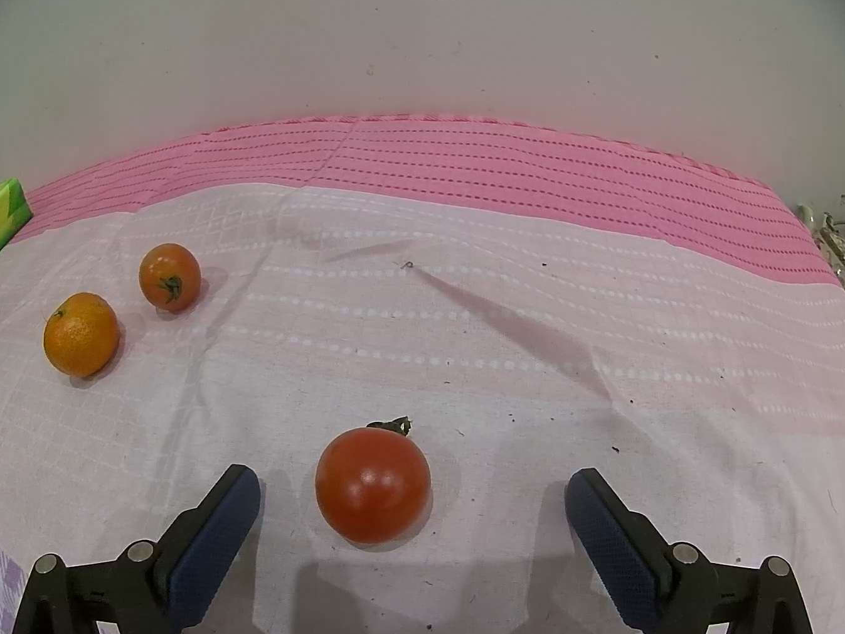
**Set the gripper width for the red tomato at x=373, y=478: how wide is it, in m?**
0.029

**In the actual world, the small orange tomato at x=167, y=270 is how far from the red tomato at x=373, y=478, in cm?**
12.7

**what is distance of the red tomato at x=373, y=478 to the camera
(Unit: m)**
0.088

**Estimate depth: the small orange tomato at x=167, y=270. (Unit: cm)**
13.9

